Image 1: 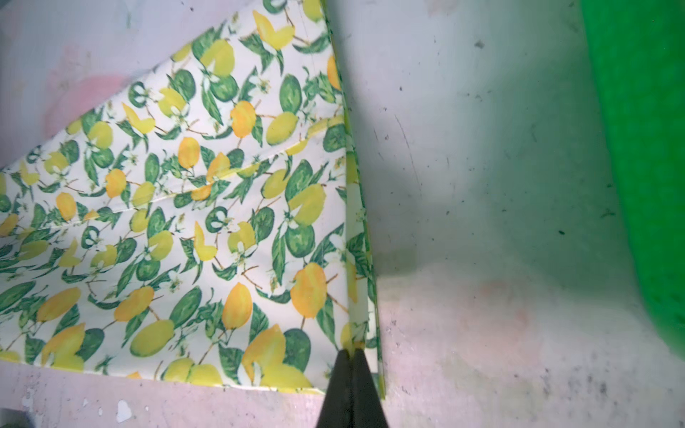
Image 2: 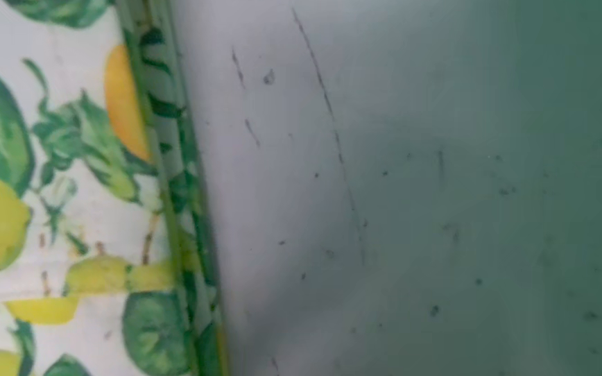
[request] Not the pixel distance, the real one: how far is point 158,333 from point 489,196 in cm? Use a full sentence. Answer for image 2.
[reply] The vector from point 158,333 to point 489,196 has a length of 7.2 cm.
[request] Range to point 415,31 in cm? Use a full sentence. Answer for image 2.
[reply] The photo places point 415,31 at a depth of 9.6 cm.
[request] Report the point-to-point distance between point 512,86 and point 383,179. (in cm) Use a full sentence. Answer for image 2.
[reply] distance from point 512,86 to point 383,179 is roughly 2.9 cm
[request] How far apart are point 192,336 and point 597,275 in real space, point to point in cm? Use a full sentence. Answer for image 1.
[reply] The actual distance between point 192,336 and point 597,275 is close to 22.2 cm.
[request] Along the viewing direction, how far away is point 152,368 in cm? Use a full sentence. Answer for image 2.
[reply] Point 152,368 lies at roughly 9.7 cm from the camera.
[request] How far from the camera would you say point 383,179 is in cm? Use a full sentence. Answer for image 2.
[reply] Along the camera's viewing axis, point 383,179 is 9.6 cm out.
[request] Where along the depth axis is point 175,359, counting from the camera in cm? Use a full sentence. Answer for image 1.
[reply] From the lens, point 175,359 is about 14.3 cm away.
